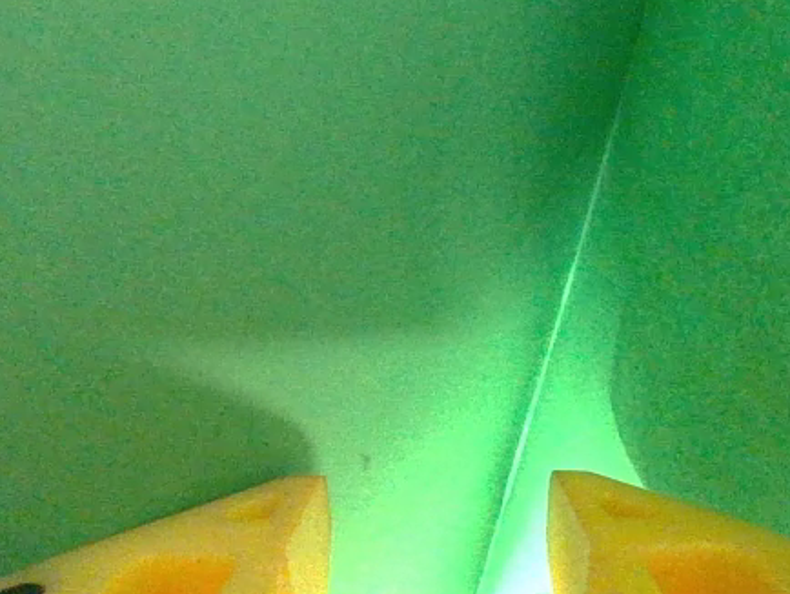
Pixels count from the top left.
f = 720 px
How far left or right of the fingertips is the paper @ (288, 133)?
14 mm left
What's the vertical misalignment between the gripper heading and the paper @ (288, 133), seen in the wrist cam?
A. 53 mm up
B. 53 mm down
A
How far does the camera sit from the paper @ (288, 133)?
A. 98 mm
B. 65 mm
C. 148 mm
D. 225 mm
B
